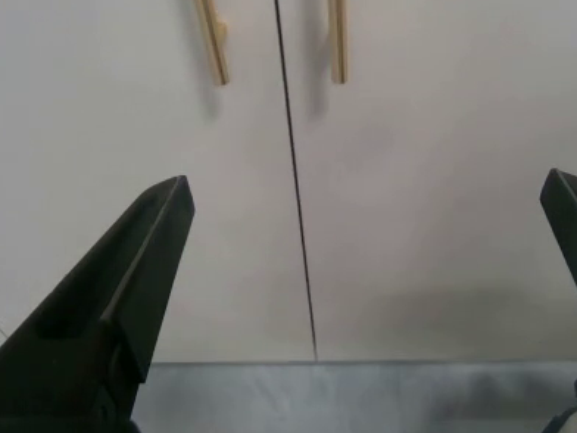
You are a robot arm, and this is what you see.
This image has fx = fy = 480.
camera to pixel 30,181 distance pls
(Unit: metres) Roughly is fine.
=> 0.39m
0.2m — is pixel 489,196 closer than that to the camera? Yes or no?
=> no
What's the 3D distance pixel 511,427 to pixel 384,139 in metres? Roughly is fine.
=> 0.55m
